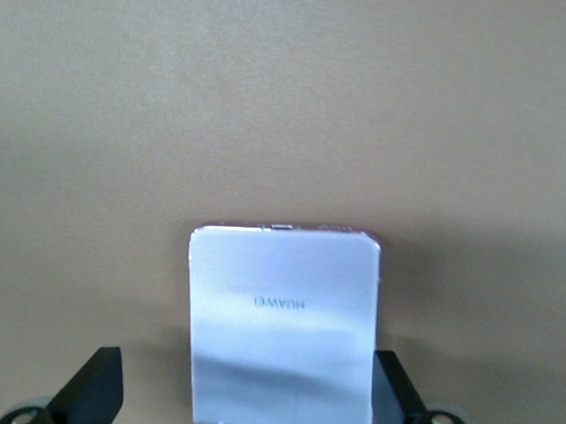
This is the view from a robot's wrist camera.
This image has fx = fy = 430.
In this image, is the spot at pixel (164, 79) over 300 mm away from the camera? no
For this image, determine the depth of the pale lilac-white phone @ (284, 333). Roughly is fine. The depth is 17 cm.
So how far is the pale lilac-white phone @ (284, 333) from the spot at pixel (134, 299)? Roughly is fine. They're about 7 cm apart.
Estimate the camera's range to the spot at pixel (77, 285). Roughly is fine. I'd estimate 19 cm.
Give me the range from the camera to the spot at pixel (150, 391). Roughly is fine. The depth is 19 cm.
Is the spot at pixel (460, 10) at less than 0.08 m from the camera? no
